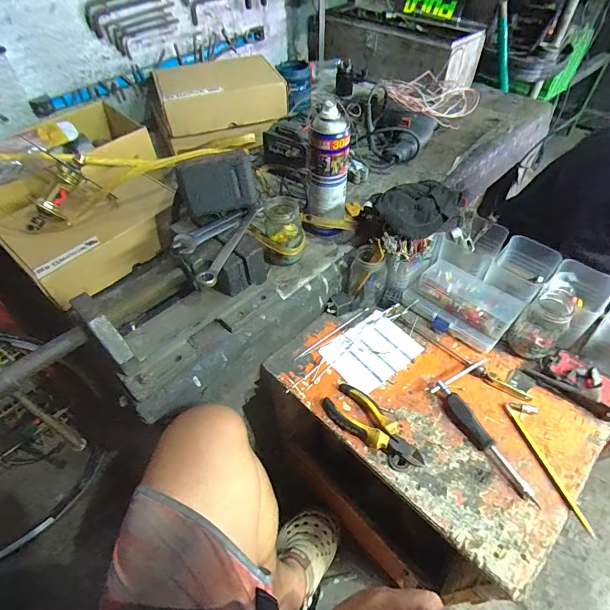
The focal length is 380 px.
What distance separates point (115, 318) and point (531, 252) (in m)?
0.700

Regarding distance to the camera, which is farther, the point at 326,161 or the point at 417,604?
the point at 326,161

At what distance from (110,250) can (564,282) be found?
75.9cm

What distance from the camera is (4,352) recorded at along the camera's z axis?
74.9 centimetres

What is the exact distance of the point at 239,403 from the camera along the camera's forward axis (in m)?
0.628

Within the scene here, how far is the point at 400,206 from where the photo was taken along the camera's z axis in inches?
24.23

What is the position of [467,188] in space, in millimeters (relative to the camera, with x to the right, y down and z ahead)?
(379, -272, 882)

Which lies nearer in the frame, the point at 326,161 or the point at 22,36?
the point at 326,161

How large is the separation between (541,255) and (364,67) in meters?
0.843

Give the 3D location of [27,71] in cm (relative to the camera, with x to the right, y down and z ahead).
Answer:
(-54.6, -45.9, 74.3)

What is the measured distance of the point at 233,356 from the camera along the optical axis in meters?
0.573

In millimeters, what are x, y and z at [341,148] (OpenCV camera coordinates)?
(57, -244, 587)

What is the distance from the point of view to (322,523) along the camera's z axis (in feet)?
2.780

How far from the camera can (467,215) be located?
0.692 meters

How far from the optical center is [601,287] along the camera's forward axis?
62.2 cm

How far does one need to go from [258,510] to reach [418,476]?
22.1 cm

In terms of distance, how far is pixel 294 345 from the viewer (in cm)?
64.5

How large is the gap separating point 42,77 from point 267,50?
61.3 cm

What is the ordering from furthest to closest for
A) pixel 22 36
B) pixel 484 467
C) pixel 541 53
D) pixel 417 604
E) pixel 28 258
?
1. pixel 541 53
2. pixel 22 36
3. pixel 28 258
4. pixel 484 467
5. pixel 417 604

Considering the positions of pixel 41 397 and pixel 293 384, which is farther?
pixel 41 397

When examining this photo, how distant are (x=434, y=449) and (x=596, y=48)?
2024 millimetres

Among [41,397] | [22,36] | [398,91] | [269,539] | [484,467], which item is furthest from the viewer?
[41,397]

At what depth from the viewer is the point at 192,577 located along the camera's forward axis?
40.8 centimetres
